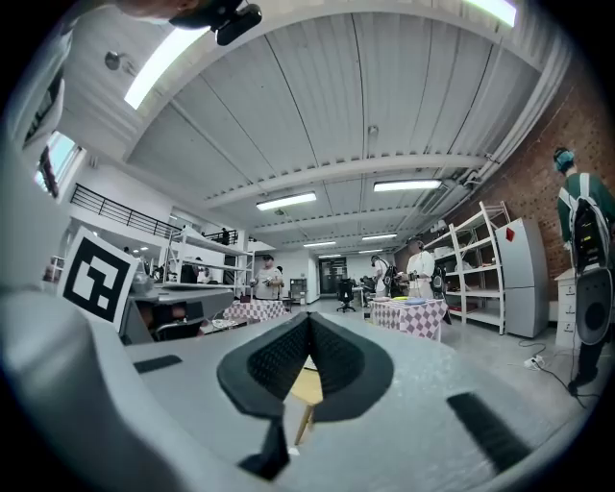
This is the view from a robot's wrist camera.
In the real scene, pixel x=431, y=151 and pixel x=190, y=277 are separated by eighteen feet, point to point.
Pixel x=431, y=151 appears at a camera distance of six feet.
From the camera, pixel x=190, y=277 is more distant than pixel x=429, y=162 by three feet.
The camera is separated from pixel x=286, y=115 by five feet.
